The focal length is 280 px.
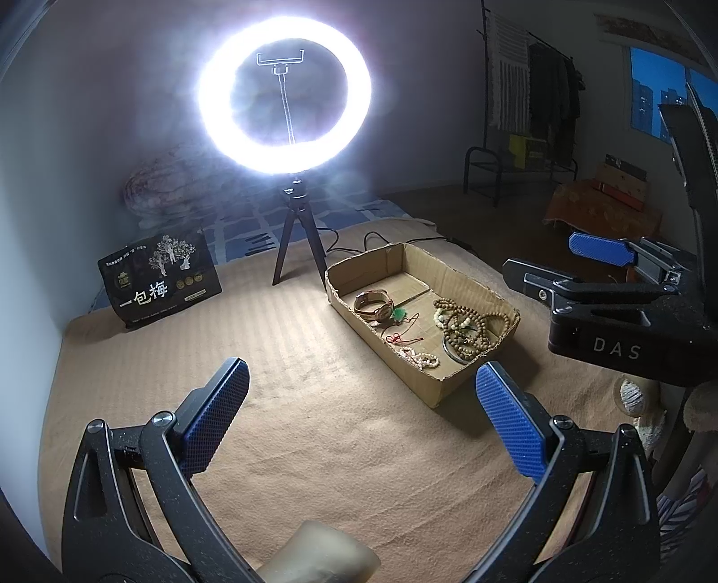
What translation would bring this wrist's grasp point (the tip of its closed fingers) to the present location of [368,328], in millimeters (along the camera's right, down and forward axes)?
(10, 20, 200)

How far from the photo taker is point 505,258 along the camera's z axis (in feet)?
3.88

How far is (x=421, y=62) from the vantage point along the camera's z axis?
4.732 ft

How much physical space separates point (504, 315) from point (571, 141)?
250.3 centimetres

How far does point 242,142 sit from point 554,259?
4.664 ft

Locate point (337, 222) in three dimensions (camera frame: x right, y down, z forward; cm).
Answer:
(-6.3, -17.2, 76.8)

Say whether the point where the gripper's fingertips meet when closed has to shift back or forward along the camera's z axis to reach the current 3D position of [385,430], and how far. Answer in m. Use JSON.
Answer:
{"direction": "forward", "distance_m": 0.146}

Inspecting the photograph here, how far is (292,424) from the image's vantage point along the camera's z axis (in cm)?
28.5

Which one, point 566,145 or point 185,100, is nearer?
point 185,100

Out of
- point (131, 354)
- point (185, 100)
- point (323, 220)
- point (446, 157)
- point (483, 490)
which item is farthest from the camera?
point (446, 157)

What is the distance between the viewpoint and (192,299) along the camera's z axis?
47.0 cm

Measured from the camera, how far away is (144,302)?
407mm

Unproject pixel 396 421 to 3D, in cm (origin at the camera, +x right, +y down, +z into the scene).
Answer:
(4.1, 15.8, 28.5)

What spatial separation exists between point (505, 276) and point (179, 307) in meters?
0.54

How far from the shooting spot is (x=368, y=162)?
5.801 ft

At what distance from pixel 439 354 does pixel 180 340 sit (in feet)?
1.37

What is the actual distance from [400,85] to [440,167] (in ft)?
2.38

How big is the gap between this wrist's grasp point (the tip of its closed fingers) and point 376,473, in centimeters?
19.2

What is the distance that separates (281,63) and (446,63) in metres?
1.92

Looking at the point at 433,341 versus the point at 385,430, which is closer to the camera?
the point at 385,430

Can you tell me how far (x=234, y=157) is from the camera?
1.192ft

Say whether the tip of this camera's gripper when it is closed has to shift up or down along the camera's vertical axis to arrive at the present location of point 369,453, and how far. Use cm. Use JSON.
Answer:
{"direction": "down", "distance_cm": 14.6}

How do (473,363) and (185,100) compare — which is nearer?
(473,363)

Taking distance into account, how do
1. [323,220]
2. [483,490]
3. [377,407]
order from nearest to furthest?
1. [483,490]
2. [377,407]
3. [323,220]

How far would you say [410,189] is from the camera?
2.00 meters

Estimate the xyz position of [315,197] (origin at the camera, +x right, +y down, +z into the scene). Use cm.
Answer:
(-16.8, -32.3, 99.7)

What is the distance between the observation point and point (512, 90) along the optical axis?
140.4cm
